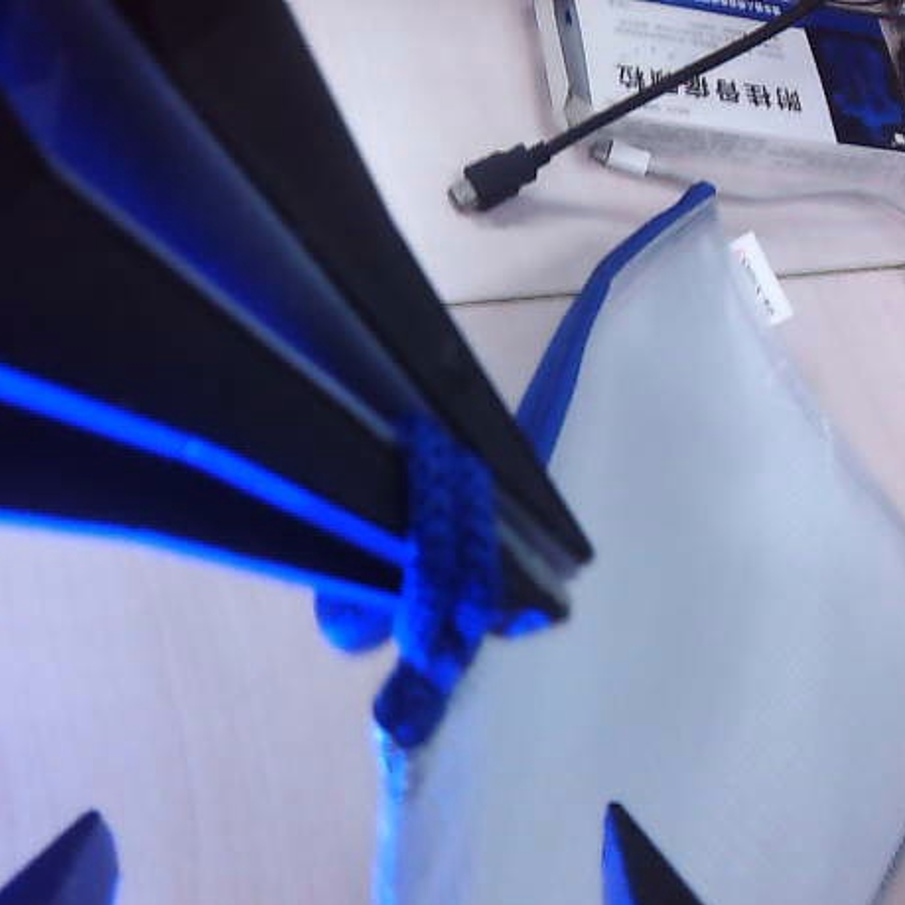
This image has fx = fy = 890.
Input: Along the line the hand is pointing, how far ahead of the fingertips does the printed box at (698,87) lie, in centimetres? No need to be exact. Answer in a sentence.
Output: To be level with the printed box at (698,87), the gripper must still advance 40cm.
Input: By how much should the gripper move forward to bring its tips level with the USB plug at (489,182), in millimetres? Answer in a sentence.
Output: The along-axis distance from the fingertips to the USB plug at (489,182) works out to 337mm.
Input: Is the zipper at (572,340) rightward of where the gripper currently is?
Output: Yes
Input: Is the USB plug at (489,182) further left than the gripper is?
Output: No
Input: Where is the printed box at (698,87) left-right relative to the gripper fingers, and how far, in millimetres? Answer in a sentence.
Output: The left/right gap between the gripper fingers and the printed box at (698,87) measures 119mm right.
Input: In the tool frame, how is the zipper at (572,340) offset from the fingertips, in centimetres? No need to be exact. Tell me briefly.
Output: It's 5cm right, 7cm down and 29cm forward in the gripper's frame.
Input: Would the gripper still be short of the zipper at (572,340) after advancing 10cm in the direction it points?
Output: Yes
